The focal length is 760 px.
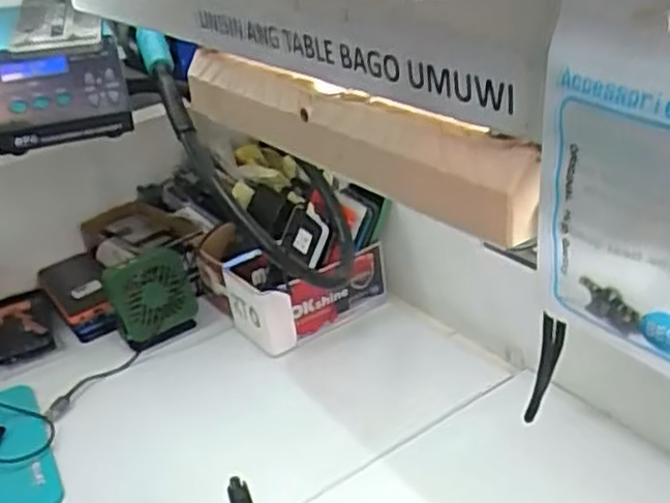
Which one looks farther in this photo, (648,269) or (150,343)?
(150,343)

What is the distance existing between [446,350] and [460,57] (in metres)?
0.66

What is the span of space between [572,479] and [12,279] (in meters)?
0.80

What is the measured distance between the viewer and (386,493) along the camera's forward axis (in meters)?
0.74

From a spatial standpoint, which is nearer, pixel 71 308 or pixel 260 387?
pixel 260 387

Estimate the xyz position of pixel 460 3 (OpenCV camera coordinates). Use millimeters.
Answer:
(50, -99, 304)

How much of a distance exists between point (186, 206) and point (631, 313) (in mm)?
793

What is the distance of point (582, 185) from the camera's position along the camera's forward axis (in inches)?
10.72

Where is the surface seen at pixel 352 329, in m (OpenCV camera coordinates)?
(0.022, 0.099, 0.970)

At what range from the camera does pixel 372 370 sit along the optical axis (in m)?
0.93

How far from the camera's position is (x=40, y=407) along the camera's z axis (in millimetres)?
873

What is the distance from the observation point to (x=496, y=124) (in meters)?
0.31

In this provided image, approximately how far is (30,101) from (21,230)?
20.32 inches

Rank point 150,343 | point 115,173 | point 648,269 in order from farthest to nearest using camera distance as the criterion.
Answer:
point 115,173 → point 150,343 → point 648,269

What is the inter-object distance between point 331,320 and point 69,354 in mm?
336

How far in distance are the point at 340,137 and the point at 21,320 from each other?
790mm

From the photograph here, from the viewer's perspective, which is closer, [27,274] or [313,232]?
[313,232]

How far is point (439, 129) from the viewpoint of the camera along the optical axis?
34.2 cm

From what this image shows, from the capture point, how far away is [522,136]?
30.5 cm

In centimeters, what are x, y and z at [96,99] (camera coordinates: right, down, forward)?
(-25.0, -15.9, 80.2)

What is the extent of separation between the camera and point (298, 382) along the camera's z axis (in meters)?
0.92

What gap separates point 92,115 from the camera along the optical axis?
2.697 ft

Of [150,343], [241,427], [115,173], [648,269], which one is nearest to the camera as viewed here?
[648,269]
